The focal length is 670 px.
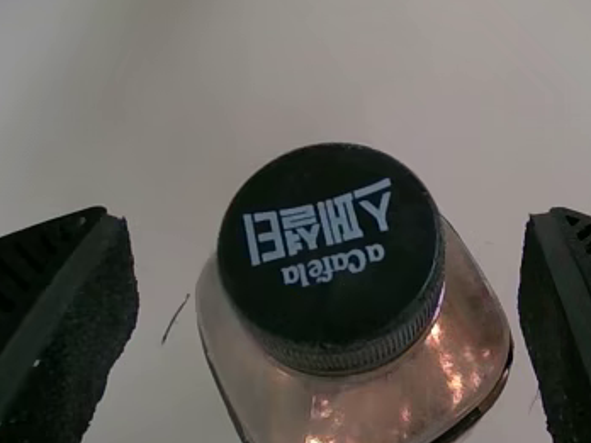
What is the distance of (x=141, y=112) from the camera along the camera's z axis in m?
0.335

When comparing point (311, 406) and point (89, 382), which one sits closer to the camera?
point (89, 382)

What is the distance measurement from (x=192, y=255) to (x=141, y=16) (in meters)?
0.145

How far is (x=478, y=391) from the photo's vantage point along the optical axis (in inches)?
5.41

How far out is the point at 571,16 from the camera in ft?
1.069

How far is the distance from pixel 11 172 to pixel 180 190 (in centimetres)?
8.5

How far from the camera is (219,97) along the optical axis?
33.3 cm

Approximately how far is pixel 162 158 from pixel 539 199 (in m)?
0.177

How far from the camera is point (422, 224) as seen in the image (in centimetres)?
11.2

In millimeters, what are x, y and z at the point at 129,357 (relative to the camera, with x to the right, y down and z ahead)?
(-67, 55, 285)

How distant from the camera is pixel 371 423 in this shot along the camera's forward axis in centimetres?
13.2

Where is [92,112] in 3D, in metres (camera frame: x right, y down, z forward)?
(-0.100, -0.055, 0.339)

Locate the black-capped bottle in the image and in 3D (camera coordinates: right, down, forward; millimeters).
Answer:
(450, 355), at (31, 27, 134)

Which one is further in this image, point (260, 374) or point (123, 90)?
point (123, 90)

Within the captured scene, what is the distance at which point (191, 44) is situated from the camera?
34.9 centimetres

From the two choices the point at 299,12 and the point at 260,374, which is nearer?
the point at 260,374

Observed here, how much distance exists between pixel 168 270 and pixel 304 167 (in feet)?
0.620

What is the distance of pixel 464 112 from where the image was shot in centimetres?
31.1
